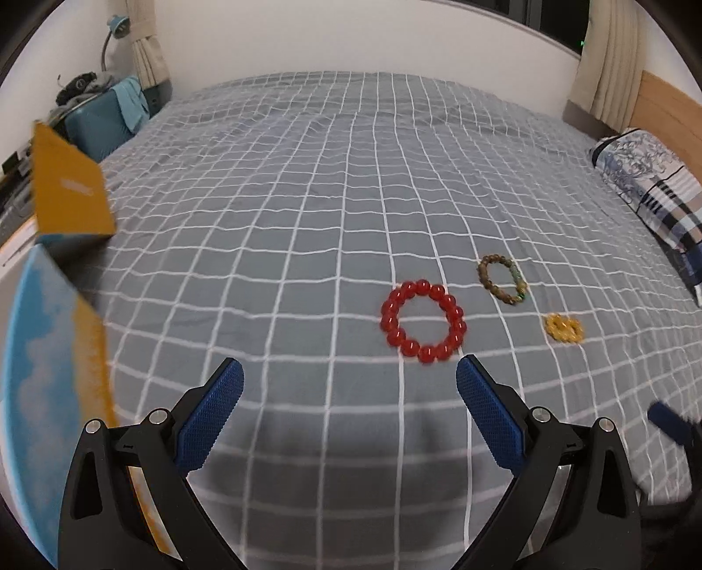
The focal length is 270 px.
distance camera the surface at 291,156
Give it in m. That's 0.429 m.
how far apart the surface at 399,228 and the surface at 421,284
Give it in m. 0.089 m or so.
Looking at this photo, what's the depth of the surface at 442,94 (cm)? About 65.8 cm.
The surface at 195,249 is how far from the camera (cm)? It's 25.6 cm away.
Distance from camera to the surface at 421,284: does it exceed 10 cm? yes
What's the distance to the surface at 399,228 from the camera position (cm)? 29.1 cm, roughly.
